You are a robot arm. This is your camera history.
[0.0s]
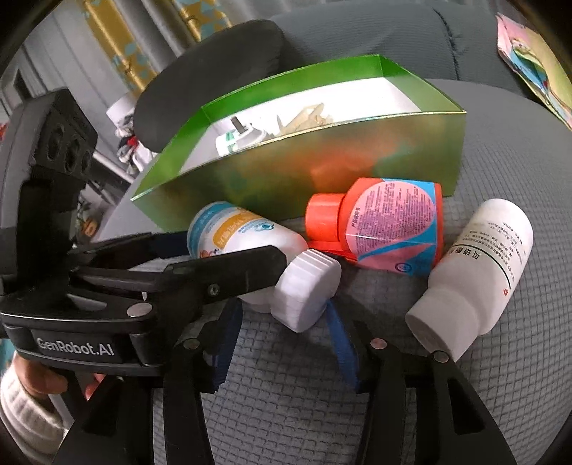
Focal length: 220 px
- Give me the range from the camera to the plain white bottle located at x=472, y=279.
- 2.5 in
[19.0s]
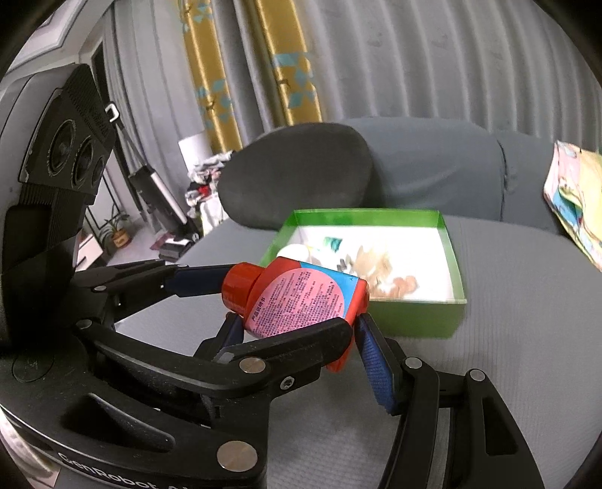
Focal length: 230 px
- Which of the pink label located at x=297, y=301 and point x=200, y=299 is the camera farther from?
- point x=200, y=299
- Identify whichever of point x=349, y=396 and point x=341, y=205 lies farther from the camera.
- point x=341, y=205
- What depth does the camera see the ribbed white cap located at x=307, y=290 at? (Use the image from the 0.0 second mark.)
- 3.7 in
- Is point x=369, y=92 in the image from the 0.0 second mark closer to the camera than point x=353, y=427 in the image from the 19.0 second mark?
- no
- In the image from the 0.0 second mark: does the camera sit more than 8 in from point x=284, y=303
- no
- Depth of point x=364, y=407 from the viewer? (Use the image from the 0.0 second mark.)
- 3.3 in
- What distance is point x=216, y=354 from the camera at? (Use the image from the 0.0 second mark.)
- 2.6 in
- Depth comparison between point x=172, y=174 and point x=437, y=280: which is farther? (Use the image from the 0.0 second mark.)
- point x=172, y=174
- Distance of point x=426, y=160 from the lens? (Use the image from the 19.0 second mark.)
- 17.8 in
